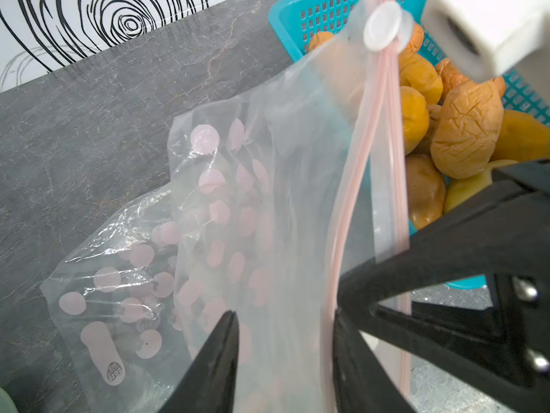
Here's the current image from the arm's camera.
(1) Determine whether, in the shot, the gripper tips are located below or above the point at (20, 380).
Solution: above
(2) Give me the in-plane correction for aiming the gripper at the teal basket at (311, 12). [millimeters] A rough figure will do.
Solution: right: 40 and up: 114
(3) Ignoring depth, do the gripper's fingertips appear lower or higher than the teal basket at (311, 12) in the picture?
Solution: lower
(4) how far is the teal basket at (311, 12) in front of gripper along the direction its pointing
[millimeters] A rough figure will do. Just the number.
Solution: 340
